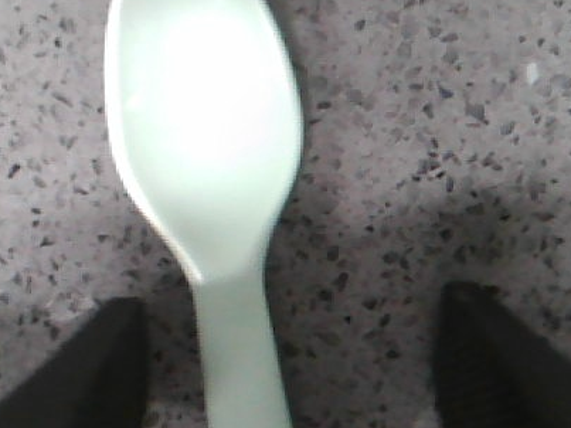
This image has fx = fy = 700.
The surface at (47, 260): less than 7.3in from camera? (yes/no)
Answer:
yes
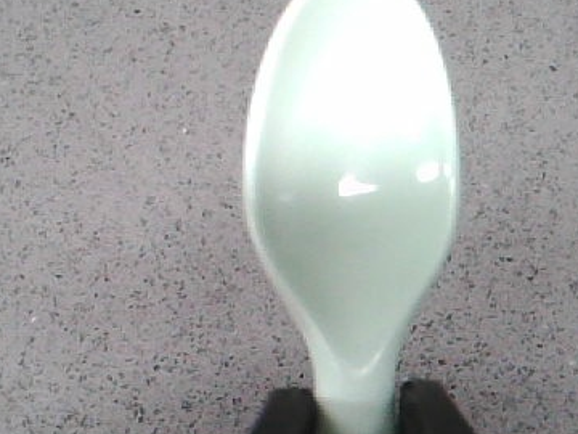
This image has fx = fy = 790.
The surface at (236, 90): less than 12in from camera? (yes/no)
Answer:
no
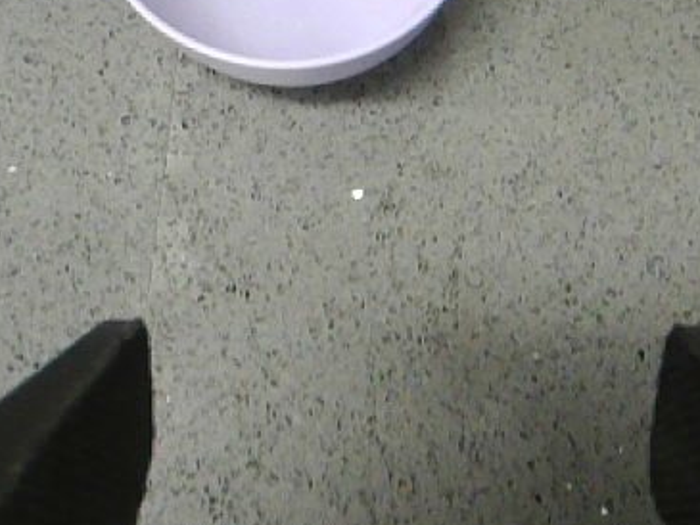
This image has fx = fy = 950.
The surface at (664, 194): less than 7in from camera? (yes/no)
Answer:
no
